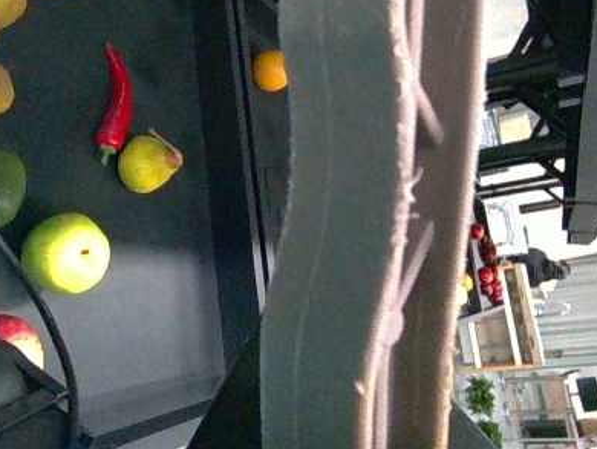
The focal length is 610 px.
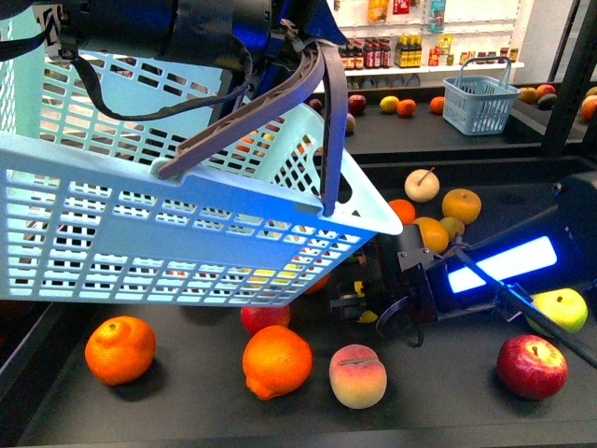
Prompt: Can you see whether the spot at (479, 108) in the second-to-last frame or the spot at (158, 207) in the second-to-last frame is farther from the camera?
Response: The spot at (158, 207) in the second-to-last frame

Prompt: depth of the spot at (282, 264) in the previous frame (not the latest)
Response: Approx. 6.6 centimeters

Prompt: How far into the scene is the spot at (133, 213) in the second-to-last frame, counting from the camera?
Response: Approx. 75.8 centimeters

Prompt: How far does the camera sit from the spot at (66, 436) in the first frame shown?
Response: Approx. 27.1 centimeters

